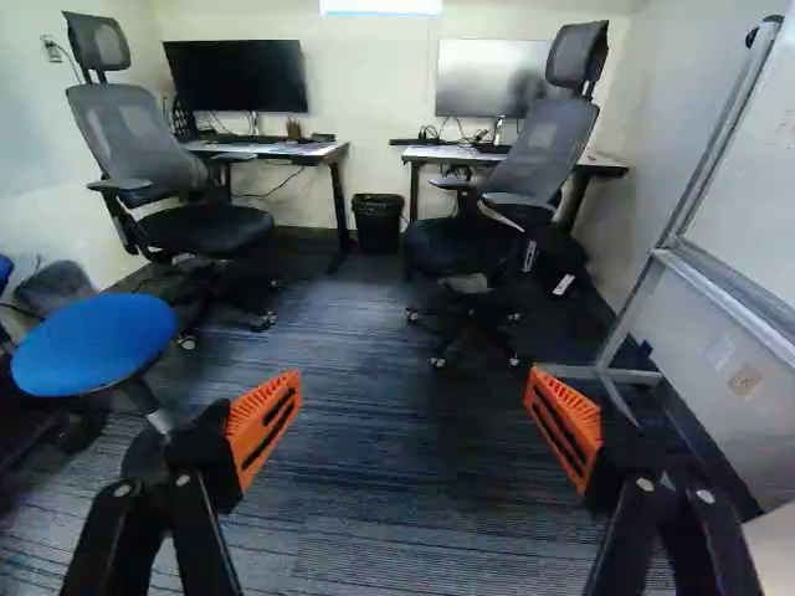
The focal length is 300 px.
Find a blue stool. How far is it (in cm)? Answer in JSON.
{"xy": [97, 340], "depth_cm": 66.1}
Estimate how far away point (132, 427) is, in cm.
106.8
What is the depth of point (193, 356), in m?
1.37
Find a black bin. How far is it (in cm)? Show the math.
Location: (377, 224)
Edges: (378, 194), (378, 253)
Apparent size = 253 - 194 = 59 px
Actual size ≈ 43.4 cm
Depth = focal length · actual size / apparent size = 300 · 43.4 / 59 = 220.7 cm
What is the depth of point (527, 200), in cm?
90.5
